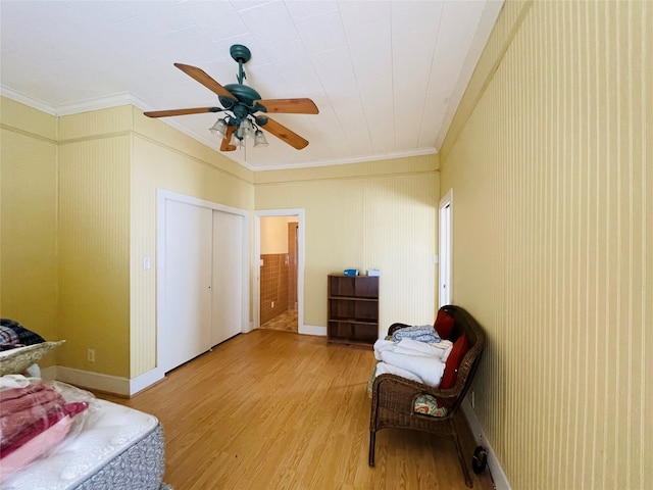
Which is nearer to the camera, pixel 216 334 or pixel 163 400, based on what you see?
pixel 163 400

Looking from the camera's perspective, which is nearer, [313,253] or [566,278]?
[566,278]

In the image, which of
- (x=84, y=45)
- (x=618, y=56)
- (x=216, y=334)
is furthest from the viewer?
(x=216, y=334)

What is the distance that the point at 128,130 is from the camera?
2.41 metres

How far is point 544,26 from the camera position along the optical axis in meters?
1.04

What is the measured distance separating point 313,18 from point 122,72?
1.64 m

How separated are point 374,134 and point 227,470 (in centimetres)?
338

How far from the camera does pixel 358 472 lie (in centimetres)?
161

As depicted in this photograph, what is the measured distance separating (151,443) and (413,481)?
4.80 feet

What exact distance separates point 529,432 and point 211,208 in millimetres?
3664

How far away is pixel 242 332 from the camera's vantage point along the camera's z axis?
14.0 ft

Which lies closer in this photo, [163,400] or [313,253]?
[163,400]

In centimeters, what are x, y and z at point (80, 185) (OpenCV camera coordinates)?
(-244, -59, 256)

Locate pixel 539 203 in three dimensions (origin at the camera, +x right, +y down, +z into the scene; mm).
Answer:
(905, -176, 1098)

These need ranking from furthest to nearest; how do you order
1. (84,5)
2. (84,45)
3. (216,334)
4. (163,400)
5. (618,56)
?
(216,334), (163,400), (84,45), (84,5), (618,56)

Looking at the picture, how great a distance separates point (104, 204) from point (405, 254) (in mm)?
3586

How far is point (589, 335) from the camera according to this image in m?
0.82

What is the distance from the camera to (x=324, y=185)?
4141 millimetres

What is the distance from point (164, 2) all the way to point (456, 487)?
3248mm

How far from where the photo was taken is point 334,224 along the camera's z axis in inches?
161

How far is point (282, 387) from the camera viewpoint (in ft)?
8.51

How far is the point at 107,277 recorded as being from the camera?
247 cm

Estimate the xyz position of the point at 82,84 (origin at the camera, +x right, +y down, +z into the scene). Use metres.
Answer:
(-2.09, -1.38, 2.21)
